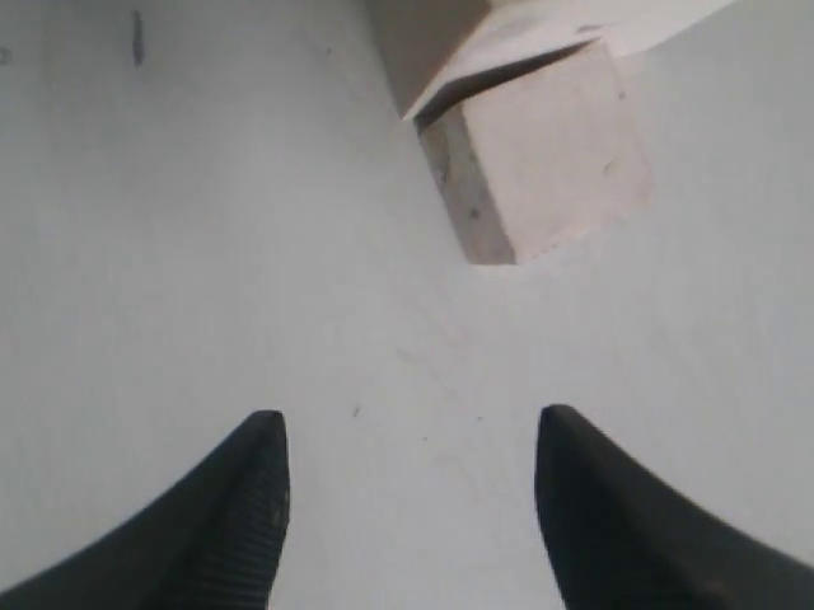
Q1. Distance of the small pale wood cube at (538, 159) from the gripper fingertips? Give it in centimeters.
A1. 7.2

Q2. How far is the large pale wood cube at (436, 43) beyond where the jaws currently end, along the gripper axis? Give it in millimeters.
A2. 39

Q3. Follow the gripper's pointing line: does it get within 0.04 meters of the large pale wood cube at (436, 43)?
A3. No

